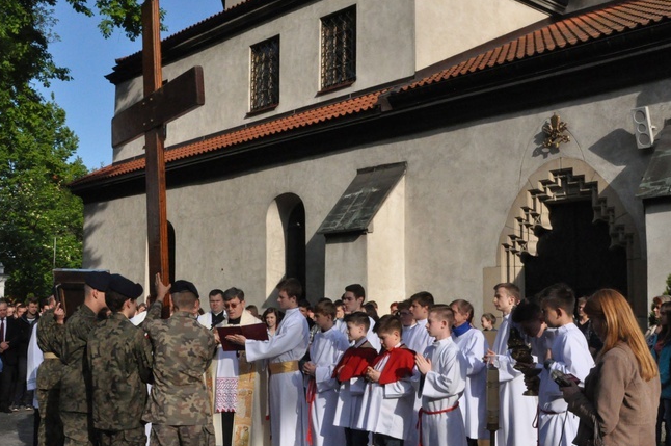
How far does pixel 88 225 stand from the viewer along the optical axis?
24.9m

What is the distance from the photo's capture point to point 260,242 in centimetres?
1875

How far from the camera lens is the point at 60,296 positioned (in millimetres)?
8156

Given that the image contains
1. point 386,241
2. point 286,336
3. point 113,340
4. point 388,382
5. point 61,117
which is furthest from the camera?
point 61,117

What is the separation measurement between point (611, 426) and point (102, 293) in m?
4.12

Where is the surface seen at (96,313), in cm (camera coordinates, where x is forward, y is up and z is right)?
(675, -75, -199)

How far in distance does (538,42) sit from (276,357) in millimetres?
8529

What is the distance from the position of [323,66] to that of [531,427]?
12759mm

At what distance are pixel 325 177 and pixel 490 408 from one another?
37.8 ft

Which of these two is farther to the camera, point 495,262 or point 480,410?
point 495,262

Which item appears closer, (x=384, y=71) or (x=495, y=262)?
(x=495, y=262)

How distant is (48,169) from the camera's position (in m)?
49.9

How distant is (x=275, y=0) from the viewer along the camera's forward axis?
20.2 metres

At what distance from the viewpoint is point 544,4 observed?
19040 millimetres

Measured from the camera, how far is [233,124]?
71.1 feet

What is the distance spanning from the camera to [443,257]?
14.9 metres

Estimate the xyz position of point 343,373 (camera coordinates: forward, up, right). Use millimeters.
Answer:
(8097, -1495, 77)

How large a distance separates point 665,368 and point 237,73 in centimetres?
1503

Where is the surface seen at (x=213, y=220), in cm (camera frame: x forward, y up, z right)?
(2022, 5, -302)

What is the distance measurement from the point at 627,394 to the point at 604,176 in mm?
8653

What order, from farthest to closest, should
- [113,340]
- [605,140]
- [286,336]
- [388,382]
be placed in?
[605,140], [286,336], [388,382], [113,340]

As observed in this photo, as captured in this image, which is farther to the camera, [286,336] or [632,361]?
[286,336]

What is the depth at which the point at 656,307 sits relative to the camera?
10255mm
